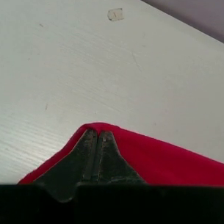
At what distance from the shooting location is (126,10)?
0.474 m

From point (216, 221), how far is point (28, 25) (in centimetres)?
42.6

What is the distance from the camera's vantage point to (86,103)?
0.410 metres

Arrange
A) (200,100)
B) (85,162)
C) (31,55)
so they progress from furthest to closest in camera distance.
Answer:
(200,100) > (31,55) > (85,162)

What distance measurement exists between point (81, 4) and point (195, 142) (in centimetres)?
27.9

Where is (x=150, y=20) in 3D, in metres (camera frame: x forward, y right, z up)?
(0.483, 0.064, 0.155)

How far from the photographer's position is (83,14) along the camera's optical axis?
0.446 meters

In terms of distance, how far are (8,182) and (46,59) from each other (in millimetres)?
174

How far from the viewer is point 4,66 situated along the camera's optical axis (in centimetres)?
38.7

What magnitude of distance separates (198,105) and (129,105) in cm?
12.0

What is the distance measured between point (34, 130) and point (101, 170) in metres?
0.302

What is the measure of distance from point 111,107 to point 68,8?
0.169 m

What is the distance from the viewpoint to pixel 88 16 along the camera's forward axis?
1.471 feet

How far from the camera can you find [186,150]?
422mm

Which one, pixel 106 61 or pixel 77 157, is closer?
pixel 77 157

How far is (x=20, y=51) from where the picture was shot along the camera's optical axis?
40.0 cm

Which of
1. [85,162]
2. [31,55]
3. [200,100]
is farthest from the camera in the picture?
[200,100]

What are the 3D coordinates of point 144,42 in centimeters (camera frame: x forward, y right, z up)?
(46.8, 5.3, 11.4)

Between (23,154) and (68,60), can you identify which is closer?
(23,154)

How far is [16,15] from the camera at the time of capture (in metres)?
0.412

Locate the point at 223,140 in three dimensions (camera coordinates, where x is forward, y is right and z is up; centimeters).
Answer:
(46.5, 17.8, -4.6)

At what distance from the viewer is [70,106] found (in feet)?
1.316

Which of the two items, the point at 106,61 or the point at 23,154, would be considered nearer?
the point at 23,154
